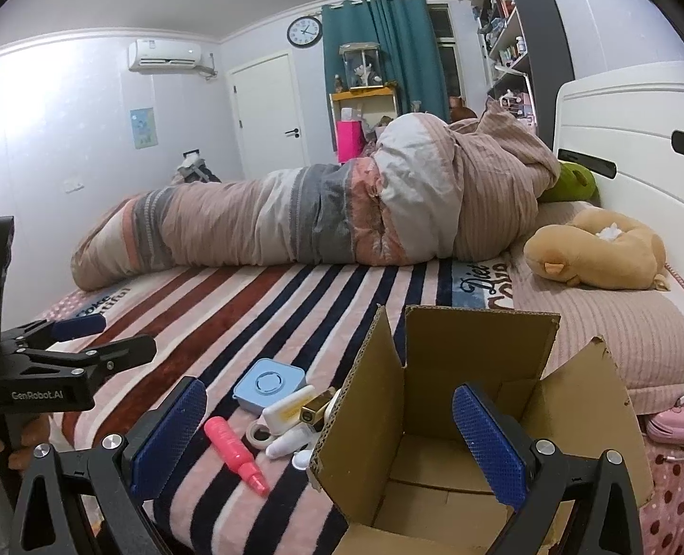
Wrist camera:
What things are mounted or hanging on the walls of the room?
Air conditioner, round clock, small blue picture

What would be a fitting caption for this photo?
Robot grippers reach over a striped bed holding a cardboard box and a cluster of small items.

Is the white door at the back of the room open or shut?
The white door is shut.

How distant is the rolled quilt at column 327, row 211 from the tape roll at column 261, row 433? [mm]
~496mm

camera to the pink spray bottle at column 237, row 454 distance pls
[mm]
It's about 260mm away.

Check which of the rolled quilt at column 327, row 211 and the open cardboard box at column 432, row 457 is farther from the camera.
It would be the rolled quilt.

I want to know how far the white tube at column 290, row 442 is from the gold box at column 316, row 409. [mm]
I'd say 49mm.

